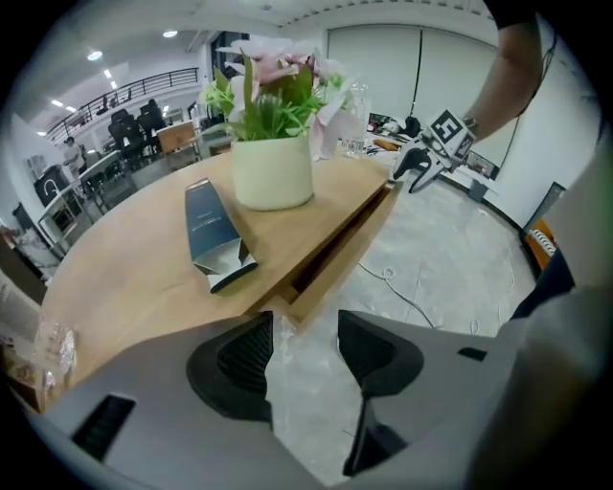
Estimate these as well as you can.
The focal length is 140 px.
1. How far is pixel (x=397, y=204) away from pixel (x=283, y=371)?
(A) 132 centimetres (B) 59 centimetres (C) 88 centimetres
(A) 132 centimetres
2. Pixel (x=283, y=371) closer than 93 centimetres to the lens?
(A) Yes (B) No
(A) Yes
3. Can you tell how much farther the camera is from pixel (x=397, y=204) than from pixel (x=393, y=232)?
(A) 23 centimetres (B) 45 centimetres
(A) 23 centimetres
